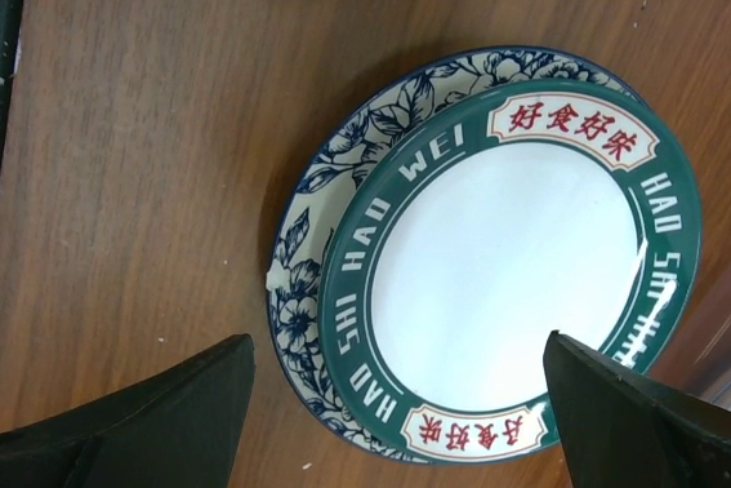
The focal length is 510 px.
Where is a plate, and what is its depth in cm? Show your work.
Position in the image: (536, 211)
Edges: (343, 400), (672, 136)
Size in the image = √((672 − 343)² + (400 − 136)²) = 422 px
True size ≈ 19.3 cm
Depth = focal length × true size / size in the image = 510 × 19.3 / 422 = 23.3 cm
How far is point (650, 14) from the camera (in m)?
0.239
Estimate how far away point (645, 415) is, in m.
0.087
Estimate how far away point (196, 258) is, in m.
0.225
